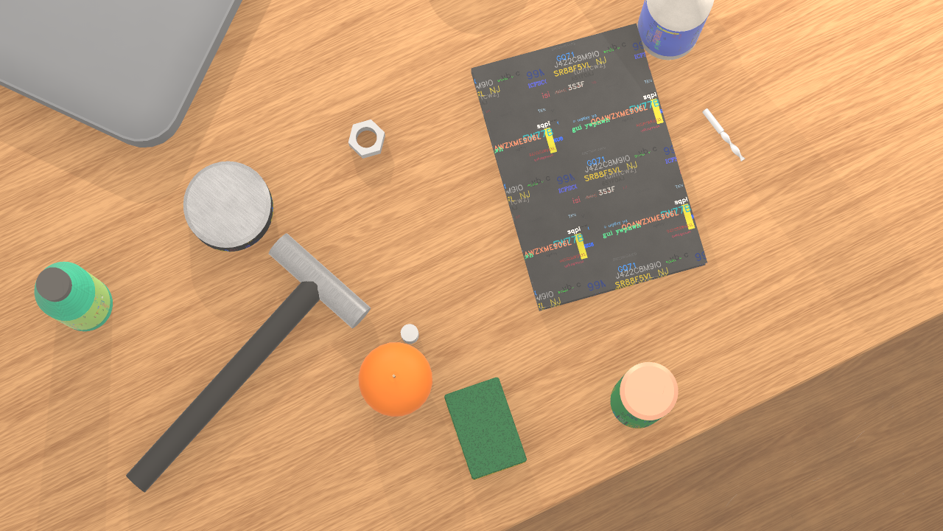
From the viewpoint of this photo, the sponge at (485, 428) is 1.91 metres away.
In this image, the depth of the nut at (364, 127) is roughly 1.96 metres.
The hammer at (253, 353) lies at roughly 1.92 metres from the camera.
From the viewpoint of this photo, point (398, 428) is 1.93 metres away.
From the look of it, point (871, 134) is 1.97 metres from the camera.
